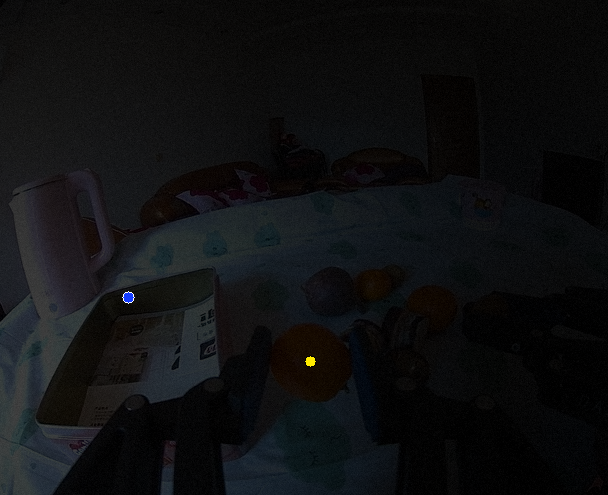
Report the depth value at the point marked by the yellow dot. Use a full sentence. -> The depth at the point marked by the yellow dot is 10.3 centimeters.
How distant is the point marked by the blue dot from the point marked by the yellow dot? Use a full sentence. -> The point marked by the yellow dot and the point marked by the blue dot are 26.6 centimeters apart.
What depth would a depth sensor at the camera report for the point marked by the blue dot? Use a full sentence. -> The photo places the point marked by the blue dot at a depth of 26.5 centimeters.
